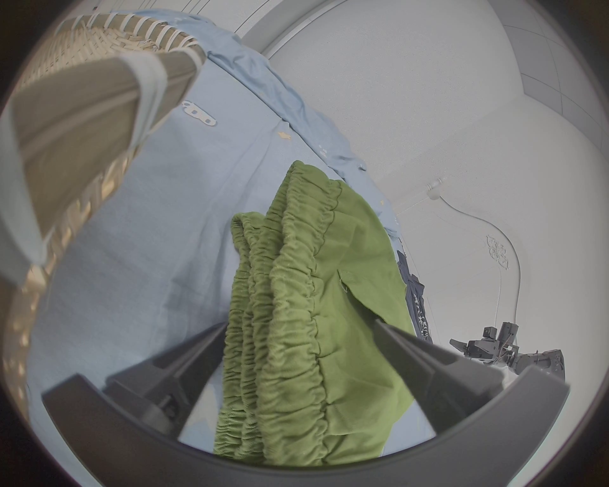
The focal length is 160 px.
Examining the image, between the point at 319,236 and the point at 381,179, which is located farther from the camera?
the point at 381,179

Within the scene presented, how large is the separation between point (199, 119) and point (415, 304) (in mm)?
776

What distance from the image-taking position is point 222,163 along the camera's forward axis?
13.1 cm

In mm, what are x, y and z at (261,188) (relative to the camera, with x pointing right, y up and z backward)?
(-44, 57, -160)

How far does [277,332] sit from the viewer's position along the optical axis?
5.4cm

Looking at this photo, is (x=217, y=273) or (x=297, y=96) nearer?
(x=217, y=273)

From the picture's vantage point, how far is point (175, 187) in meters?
0.088

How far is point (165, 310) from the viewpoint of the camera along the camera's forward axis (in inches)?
2.32

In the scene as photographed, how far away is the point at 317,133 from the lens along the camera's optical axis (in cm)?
42.2

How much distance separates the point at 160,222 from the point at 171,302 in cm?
4.5

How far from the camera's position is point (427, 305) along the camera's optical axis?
2.578 feet

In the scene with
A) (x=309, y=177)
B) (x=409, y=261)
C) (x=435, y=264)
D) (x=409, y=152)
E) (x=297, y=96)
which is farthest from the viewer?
(x=409, y=152)

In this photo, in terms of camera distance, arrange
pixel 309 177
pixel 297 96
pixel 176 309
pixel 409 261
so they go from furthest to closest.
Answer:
pixel 409 261, pixel 297 96, pixel 309 177, pixel 176 309

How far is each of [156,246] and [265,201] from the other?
0.106m

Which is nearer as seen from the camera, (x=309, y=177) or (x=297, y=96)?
(x=309, y=177)

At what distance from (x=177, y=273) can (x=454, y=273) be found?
116.2 cm

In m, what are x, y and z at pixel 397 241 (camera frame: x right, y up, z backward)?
(0.578, 0.018, -0.939)

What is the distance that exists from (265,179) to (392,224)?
28.86 inches

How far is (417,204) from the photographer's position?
1.109 m

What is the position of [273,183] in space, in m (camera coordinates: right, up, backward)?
(-0.036, 0.071, -0.184)

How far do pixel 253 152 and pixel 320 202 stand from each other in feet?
0.477

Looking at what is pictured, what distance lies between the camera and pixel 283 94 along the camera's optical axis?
1.154 ft

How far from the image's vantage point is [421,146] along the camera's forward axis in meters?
1.299
